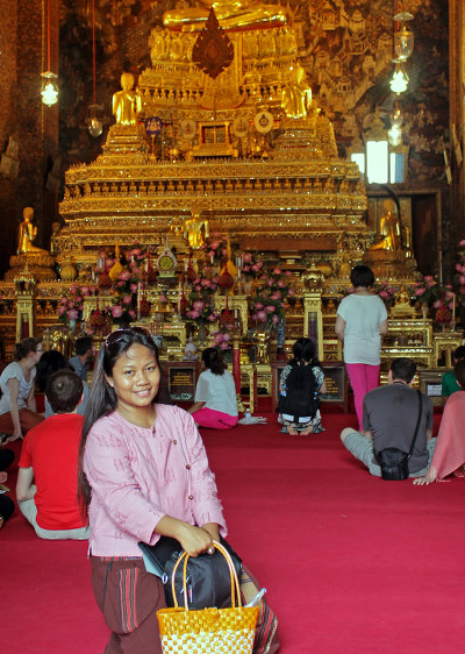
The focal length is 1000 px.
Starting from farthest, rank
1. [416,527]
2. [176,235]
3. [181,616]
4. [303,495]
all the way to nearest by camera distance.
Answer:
1. [176,235]
2. [303,495]
3. [416,527]
4. [181,616]

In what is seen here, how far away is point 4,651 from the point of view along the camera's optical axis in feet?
9.20

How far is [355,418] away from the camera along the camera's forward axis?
8.56 metres

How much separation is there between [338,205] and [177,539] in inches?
460

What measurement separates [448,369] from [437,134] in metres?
9.19

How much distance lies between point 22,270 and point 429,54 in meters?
8.47

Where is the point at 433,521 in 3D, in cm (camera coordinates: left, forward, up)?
(-88, 442, -85)

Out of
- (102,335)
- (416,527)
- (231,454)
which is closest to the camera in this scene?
(416,527)

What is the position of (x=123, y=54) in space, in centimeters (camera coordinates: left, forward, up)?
(200, 1816, 502)

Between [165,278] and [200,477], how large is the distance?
315 inches

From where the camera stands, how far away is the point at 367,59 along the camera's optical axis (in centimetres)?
1757

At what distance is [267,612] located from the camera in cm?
273

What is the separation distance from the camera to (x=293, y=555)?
3.86m

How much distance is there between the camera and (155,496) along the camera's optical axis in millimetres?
2756

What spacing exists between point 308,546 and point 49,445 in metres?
1.11

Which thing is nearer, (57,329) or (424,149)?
(57,329)

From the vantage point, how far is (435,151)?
17247mm

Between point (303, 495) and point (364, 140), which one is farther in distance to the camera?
point (364, 140)

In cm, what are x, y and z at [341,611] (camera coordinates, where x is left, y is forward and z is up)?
(-34, 315, -89)

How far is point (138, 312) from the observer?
1028 centimetres

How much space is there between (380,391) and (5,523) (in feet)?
6.71

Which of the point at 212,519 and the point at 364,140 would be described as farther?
the point at 364,140

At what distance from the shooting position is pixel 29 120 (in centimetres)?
1609
